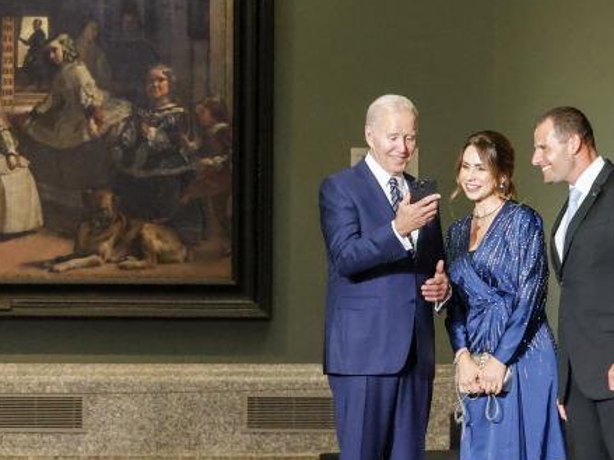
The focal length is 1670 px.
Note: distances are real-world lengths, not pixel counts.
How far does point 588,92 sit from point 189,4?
9.05 feet

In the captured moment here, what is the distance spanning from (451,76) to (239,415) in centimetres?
280

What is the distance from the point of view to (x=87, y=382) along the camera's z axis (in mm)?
11363

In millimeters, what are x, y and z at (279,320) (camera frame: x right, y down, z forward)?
(-194, 630, 11611)

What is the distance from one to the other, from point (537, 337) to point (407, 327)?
0.48m

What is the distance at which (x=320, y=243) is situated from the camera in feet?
38.4

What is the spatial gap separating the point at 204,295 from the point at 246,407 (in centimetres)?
82

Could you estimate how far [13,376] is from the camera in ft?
37.2

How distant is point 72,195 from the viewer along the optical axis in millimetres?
11384

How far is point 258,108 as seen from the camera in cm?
1151

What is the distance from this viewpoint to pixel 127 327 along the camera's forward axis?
11.5m

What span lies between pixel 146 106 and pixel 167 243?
0.95 m

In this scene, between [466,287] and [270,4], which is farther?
[270,4]

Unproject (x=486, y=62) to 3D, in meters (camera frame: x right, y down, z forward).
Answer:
(1.25, -1.18, 11.91)

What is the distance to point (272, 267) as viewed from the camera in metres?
11.6

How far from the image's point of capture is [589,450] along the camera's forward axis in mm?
6137

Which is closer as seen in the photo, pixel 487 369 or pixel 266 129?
pixel 487 369

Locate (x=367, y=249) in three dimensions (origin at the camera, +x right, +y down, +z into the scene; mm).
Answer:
(205, 67, 5790)

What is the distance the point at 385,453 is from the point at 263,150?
5.65 metres

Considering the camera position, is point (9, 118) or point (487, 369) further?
point (9, 118)

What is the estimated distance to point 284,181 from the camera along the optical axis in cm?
1169
